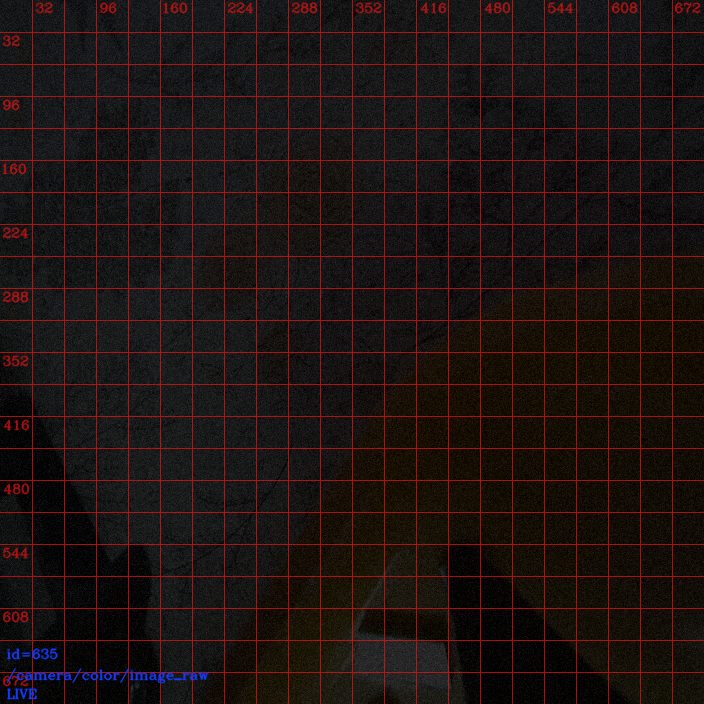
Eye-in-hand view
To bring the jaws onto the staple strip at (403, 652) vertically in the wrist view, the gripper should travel 0.04 m down.
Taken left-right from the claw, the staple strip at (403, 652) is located 0.03 m to the right.
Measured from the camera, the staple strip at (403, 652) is 0.12 m away.
